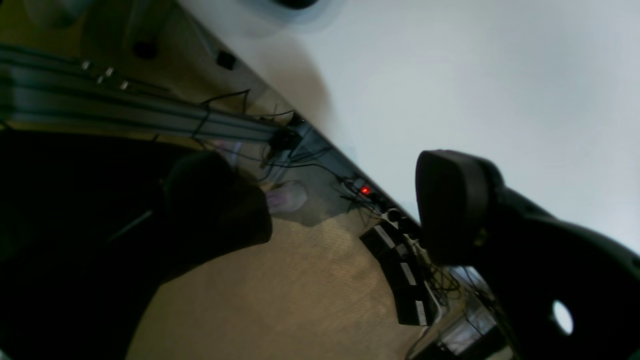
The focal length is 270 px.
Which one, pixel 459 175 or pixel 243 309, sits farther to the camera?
pixel 243 309

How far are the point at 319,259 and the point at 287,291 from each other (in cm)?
19.0

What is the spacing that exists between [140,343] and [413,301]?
132.7 cm

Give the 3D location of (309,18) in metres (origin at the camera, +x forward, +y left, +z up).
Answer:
(0.207, 0.012, 0.126)

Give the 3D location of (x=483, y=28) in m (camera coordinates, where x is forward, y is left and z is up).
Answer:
(0.172, -0.101, 0.098)

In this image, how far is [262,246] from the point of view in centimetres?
106.6

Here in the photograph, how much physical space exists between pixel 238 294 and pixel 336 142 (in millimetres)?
1097

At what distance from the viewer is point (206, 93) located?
40.43 inches

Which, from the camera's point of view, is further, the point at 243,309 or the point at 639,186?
the point at 243,309

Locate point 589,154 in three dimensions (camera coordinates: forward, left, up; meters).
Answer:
(0.158, -0.156, 0.017)

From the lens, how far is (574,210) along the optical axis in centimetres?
16.1

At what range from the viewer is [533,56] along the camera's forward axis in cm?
16.4

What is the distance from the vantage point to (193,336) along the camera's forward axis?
3.948ft

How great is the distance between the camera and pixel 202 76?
1.025 metres

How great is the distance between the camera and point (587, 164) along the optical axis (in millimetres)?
158

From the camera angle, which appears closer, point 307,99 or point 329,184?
point 307,99

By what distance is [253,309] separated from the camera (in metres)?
1.096

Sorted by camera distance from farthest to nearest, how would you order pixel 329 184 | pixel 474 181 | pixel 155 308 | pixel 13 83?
1. pixel 155 308
2. pixel 329 184
3. pixel 13 83
4. pixel 474 181

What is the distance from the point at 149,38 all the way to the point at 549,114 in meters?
1.325

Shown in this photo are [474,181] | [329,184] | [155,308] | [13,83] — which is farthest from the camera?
[155,308]

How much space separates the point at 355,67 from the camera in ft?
0.649

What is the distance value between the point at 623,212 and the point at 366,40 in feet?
0.627

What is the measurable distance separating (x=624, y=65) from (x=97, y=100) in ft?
1.518
